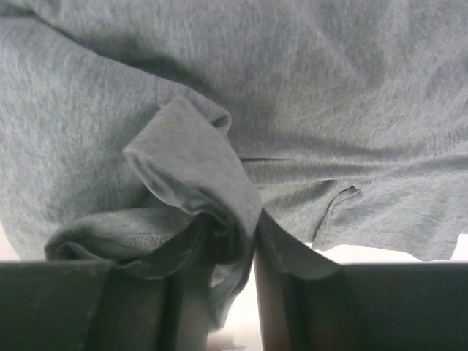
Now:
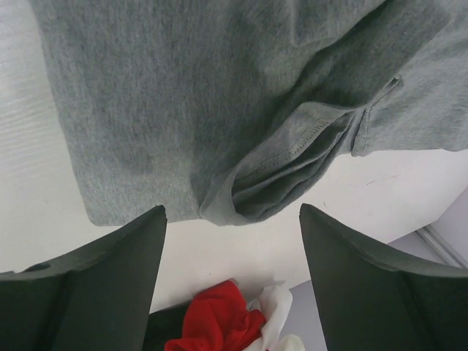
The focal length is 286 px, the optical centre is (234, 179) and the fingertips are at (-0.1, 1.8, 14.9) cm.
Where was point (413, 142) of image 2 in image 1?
[382, 243]
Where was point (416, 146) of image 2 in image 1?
[386, 247]
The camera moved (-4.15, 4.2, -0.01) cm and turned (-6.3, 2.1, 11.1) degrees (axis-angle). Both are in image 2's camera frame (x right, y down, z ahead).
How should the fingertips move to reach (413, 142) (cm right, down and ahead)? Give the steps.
Same point in image 1: (382, 243)
Lens distortion: small
Without the rotation = (382, 243) rotated by (6.3, -2.1, -11.1) degrees = (373, 182)
Parallax in x = 373 - 413 = -40 px
Pixels from centre = 373 - 234 = 139 px
Depth = (focal length · move right - pixels from centre · move ahead) / parallax = (286 · (-4.15) - 139 · (-0.01)) / (-40) = (-1186.9 - (-1.39)) / (-40) = -1185.51 / (-40) = 29.6 cm
Right of the camera ≈ 18.7 cm
Down from the camera ≈ -3.8 cm
Offset = (right, down, depth) - fingertips = (18.7, -3.8, 29.6) - (-0.1, 1.8, 14.9) = (18.8, -5.6, 14.7) cm
Between the fingers? no
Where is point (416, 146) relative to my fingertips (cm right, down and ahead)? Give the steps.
Same point in image 1: (386, 247)
Lens distortion: small
Without the rotation = (386, 247) rotated by (6.3, -2.1, -11.1) degrees = (378, 185)
Parallax in y = 185 - 146 = 39 px
Pixels from centre = 185 - 179 = 6 px
Depth = (focal length · move down - pixels from centre · move ahead) / parallax = (286 · 4.2 - 6 · (-0.01)) / 39 = (1201.2 - (-0.06)) / 39 = 1201.26 / 39 = 30.8 cm
Right of the camera ≈ 19.8 cm
Down from the camera ≈ -3.6 cm
Offset = (right, down, depth) - fingertips = (19.8, -3.6, 30.8) - (-0.1, 1.8, 14.9) = (19.9, -5.4, 15.9) cm
Between the fingers? no
